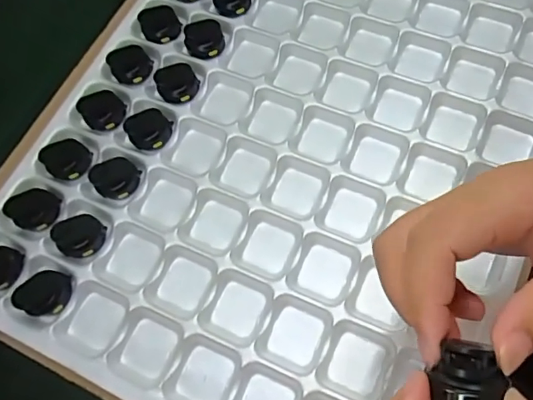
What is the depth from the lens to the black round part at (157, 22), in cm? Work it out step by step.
Opposite edges: (139, 24), (181, 24)
True span parallel to the image plane ≈ 3.5 cm
Span in pixels = 181 - 139 = 42 px
Focal length ≈ 510 px
Distance from the camera = focal length · true span / span in pixels = 510 · 3.5 / 42 = 42.5 cm
